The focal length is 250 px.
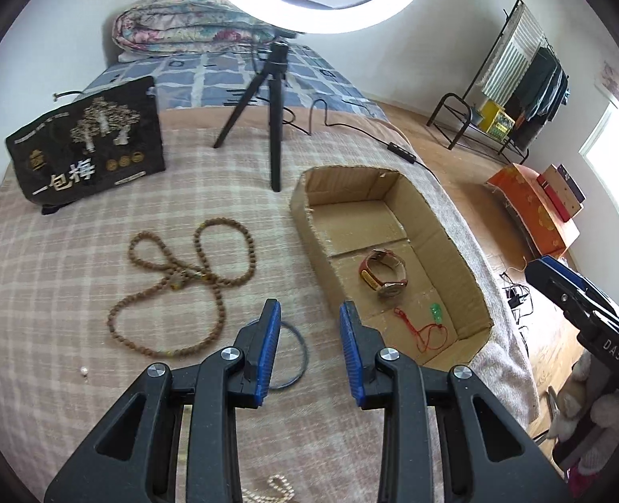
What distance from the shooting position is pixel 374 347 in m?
0.082

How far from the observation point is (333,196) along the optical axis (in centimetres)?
32.8

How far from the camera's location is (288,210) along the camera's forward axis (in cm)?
31.9

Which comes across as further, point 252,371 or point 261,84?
point 261,84

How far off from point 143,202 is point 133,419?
296 mm

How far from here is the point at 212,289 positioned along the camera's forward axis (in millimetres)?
236

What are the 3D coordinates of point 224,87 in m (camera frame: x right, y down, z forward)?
(-0.225, -0.434, 0.524)

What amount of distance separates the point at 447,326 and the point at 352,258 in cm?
15.8

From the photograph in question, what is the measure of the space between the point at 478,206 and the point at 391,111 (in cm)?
97.2

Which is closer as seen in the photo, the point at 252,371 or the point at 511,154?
the point at 252,371

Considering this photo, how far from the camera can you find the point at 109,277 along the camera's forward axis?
0.203 metres

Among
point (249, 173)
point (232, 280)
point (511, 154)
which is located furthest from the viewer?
point (511, 154)

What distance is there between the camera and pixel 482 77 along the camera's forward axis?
1134mm

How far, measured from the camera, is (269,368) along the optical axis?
0.269 feet

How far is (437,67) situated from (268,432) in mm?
2316

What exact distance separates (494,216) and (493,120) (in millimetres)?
984

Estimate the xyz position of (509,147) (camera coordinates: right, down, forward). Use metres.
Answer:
(2.257, -1.149, 1.899)

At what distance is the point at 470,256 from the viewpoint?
1.237 feet

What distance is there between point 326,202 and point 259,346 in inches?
10.55

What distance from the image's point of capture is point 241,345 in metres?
0.086

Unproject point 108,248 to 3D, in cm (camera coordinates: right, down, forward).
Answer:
(-23.3, -0.1, 21.7)

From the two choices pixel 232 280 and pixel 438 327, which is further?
pixel 438 327

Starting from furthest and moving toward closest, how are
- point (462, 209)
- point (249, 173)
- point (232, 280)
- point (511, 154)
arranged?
point (511, 154) → point (462, 209) → point (249, 173) → point (232, 280)
